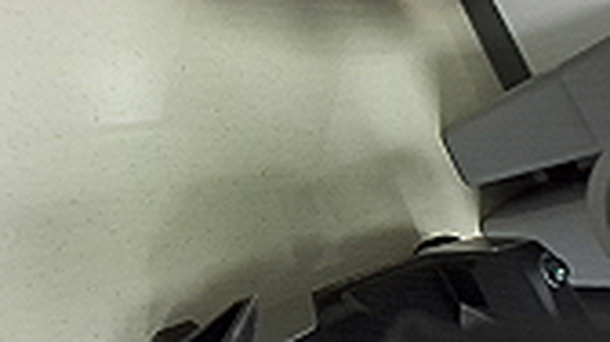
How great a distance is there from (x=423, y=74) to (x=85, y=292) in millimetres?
1085

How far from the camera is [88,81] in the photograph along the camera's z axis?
607 mm

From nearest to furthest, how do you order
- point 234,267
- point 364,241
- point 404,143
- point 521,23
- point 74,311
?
1. point 74,311
2. point 234,267
3. point 364,241
4. point 404,143
5. point 521,23

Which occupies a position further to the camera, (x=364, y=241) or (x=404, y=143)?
(x=404, y=143)

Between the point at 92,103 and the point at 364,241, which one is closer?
the point at 92,103

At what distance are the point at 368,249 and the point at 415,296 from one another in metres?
0.283

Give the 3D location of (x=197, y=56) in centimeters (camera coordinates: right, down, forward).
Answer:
(-23.5, -25.2, 72.7)

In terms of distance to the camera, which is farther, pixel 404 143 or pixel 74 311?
pixel 404 143

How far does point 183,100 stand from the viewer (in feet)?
2.228

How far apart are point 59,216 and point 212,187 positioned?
243mm

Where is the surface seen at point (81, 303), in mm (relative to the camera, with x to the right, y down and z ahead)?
(-334, 199, 494)

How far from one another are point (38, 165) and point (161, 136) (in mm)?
194

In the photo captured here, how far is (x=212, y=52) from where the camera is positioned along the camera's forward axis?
0.748 m

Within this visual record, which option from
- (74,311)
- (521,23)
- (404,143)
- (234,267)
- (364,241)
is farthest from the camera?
(521,23)

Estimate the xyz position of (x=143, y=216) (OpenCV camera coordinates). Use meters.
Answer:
(-0.279, 0.079, 0.570)

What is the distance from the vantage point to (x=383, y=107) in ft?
3.153

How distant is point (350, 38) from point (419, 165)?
1.419ft

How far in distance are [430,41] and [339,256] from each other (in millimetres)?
901

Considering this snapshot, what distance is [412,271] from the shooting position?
0.503 metres

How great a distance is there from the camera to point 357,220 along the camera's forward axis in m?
0.779

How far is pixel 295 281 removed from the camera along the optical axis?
0.654 metres

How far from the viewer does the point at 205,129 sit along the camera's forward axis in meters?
0.679

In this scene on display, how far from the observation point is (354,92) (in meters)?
0.922
